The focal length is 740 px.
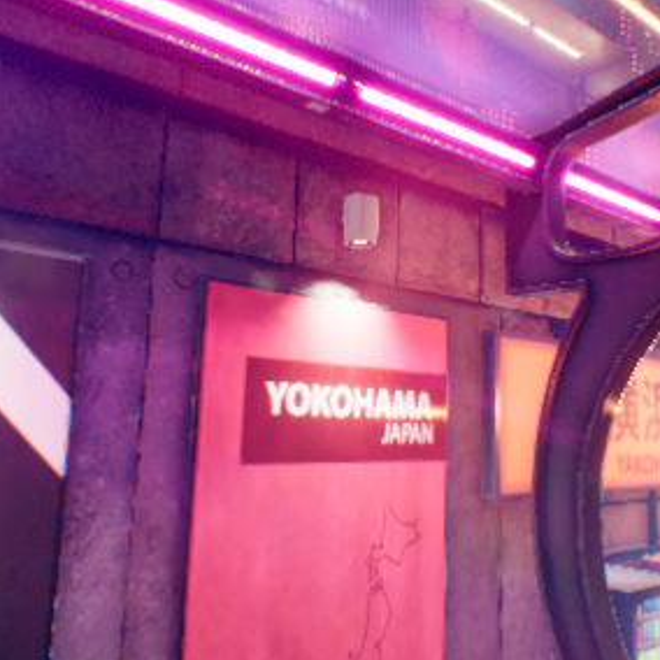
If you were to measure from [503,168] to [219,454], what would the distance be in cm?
347

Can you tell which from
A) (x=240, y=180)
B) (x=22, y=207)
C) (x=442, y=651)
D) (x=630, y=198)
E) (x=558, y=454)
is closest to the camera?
(x=22, y=207)

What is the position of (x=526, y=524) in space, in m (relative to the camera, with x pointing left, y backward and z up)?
(-2.12, -7.99, -2.06)

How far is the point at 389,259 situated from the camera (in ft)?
22.5

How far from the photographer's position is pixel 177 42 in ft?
14.4

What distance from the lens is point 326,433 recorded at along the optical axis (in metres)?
6.12

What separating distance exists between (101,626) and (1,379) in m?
1.75

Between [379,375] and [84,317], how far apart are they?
8.52 feet

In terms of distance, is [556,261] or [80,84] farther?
[556,261]

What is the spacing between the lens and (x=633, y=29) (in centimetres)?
2016

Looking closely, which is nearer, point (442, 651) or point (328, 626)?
point (328, 626)

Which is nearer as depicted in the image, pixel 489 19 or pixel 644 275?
pixel 644 275

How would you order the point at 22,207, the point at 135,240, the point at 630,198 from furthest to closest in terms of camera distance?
the point at 630,198 > the point at 135,240 > the point at 22,207

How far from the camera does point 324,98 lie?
5.23 m

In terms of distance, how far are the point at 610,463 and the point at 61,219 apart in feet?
21.6

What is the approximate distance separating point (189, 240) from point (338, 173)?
5.39ft

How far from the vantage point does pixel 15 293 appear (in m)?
4.65

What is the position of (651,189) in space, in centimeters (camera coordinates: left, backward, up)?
(-464, -1037, 204)

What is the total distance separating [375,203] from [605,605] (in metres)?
3.81

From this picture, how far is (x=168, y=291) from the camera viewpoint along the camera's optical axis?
17.9ft

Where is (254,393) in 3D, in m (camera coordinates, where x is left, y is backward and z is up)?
(0.56, -5.70, -0.47)

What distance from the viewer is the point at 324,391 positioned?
20.1ft

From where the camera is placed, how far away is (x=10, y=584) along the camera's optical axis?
455 cm
